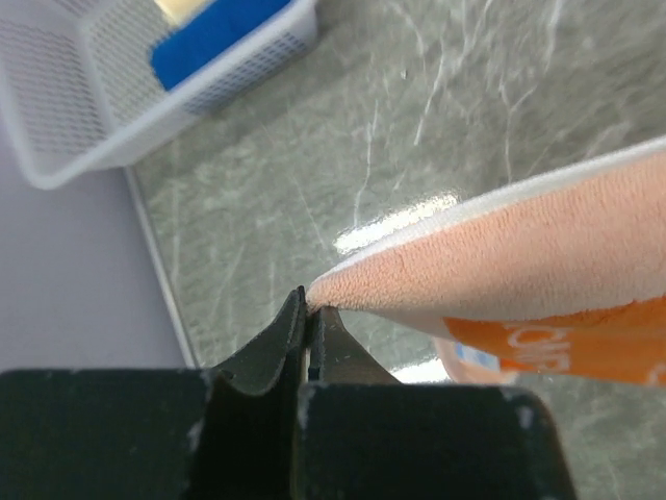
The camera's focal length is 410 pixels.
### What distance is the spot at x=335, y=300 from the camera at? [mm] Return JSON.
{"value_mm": 128}

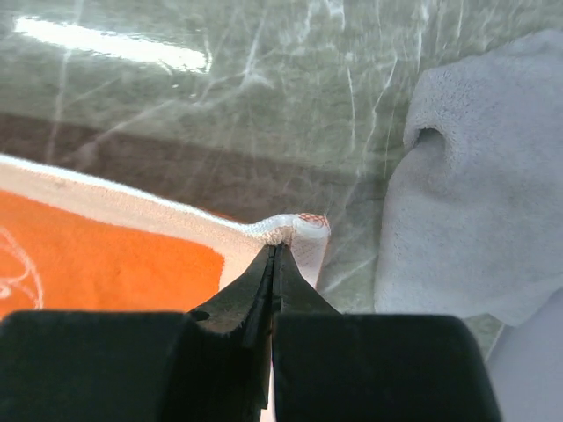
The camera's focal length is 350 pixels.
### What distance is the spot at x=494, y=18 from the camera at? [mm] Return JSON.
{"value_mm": 222}

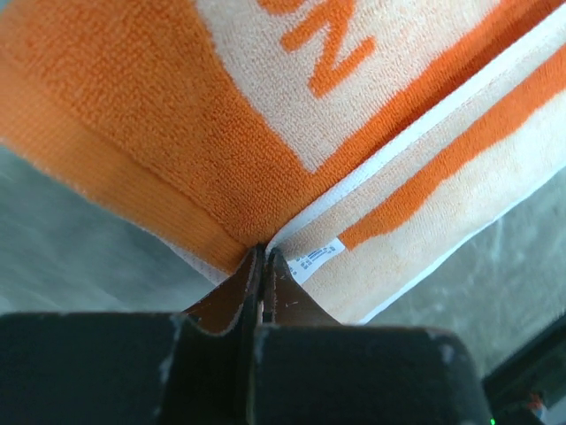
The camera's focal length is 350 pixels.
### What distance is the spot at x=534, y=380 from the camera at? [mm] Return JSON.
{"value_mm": 289}

